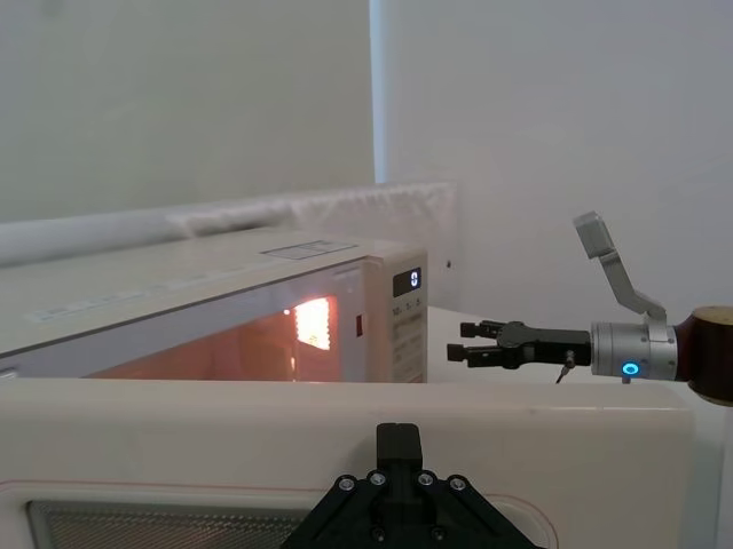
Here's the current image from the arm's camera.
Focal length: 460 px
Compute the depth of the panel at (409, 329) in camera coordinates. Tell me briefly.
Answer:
From the lens, the panel at (409, 329) is about 50.1cm away.
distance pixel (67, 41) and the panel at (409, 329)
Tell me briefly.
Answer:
From pixel (67, 41) to the panel at (409, 329) it is 55.9cm.
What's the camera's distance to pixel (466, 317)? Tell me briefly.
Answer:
Along the camera's viewing axis, pixel (466, 317) is 100.8cm out.
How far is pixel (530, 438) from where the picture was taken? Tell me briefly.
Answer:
The depth at pixel (530, 438) is 17.6cm.
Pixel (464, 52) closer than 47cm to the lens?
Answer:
No.
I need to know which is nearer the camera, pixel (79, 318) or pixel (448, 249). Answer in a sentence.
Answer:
In the comparison between pixel (79, 318) and pixel (448, 249), the closer to the camera is pixel (79, 318).
